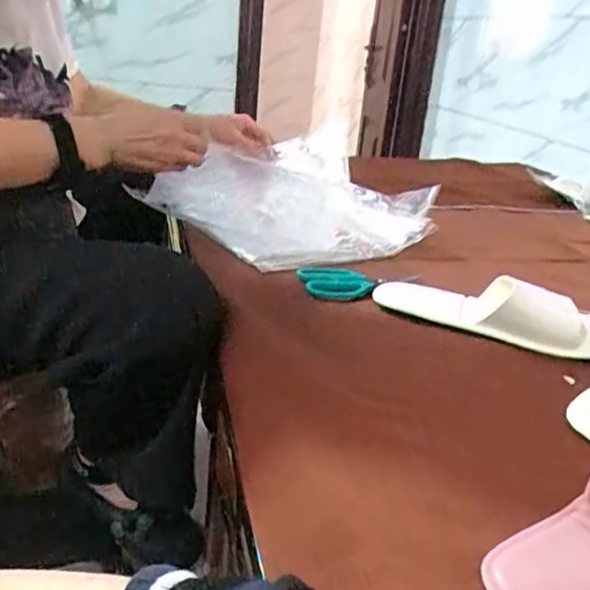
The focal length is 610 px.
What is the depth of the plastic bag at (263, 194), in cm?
87.1
